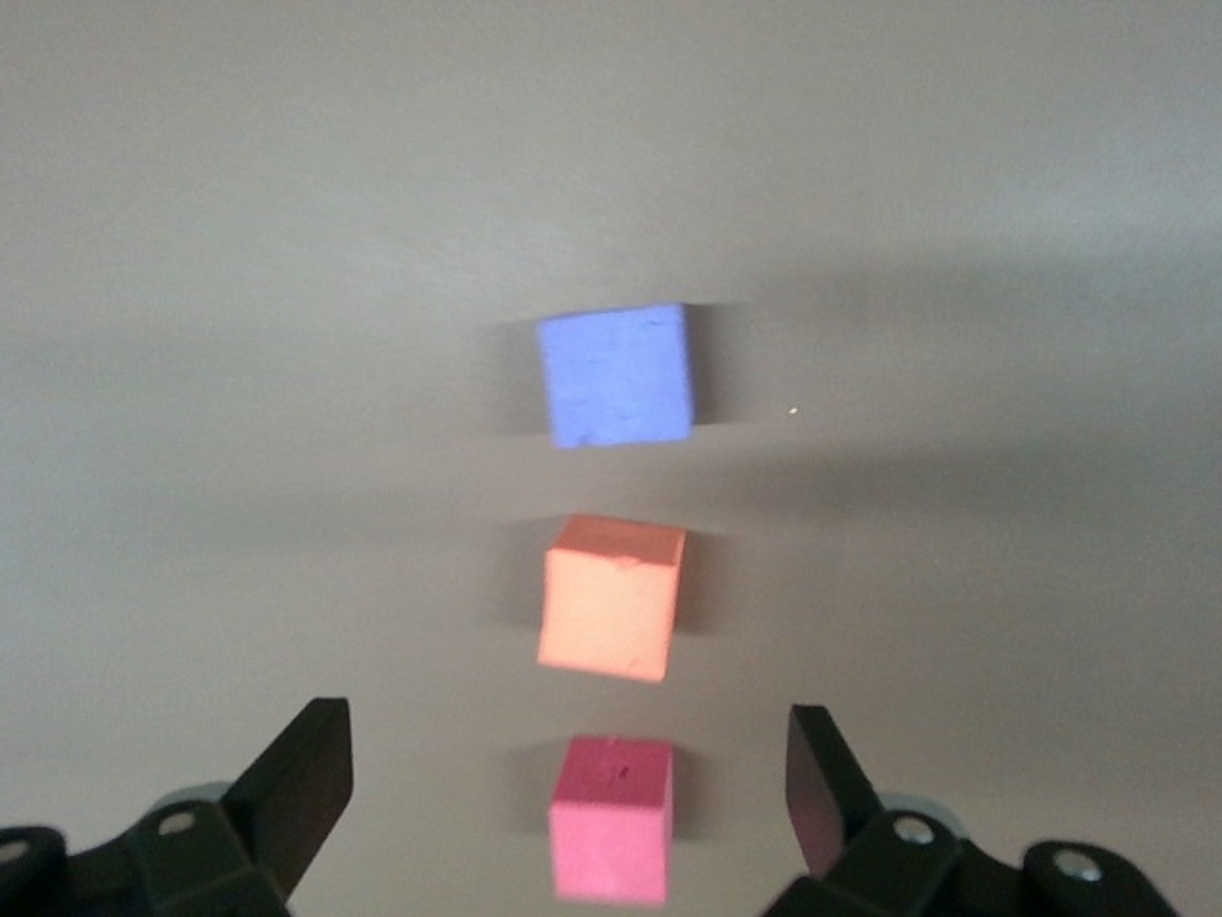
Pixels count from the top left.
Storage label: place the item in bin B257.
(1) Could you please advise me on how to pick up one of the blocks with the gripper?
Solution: Center the open jaws around the block and close them gently on two opposite sides.
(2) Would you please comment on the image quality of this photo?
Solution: The photo is slightly soft and grainy, but the main objects are still easy to make out.
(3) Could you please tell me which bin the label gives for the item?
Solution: Bin B257
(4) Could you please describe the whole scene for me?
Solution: Three cubes, one blue, one orange and one pink, sit in a rough line on a plain grey surface. Two black gripper jaws reach in from the bottom corners, with the pink cube between them.
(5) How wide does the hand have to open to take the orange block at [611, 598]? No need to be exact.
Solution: 64 mm
